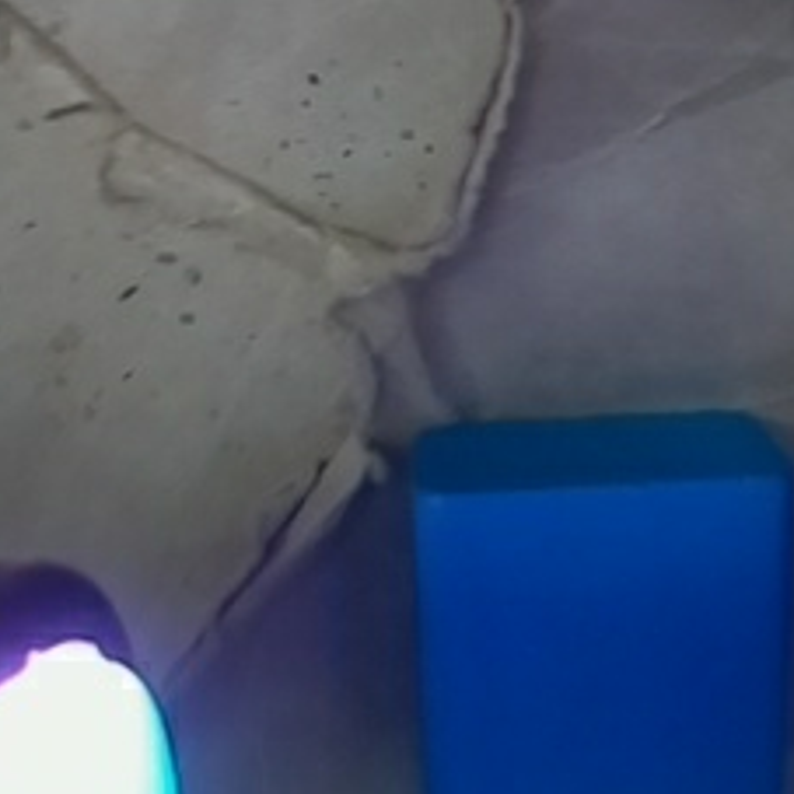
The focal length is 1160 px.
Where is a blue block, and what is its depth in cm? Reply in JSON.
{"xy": [603, 554], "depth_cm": 9.0}
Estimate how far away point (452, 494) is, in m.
0.089
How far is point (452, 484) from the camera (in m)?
0.092
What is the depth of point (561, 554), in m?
0.090
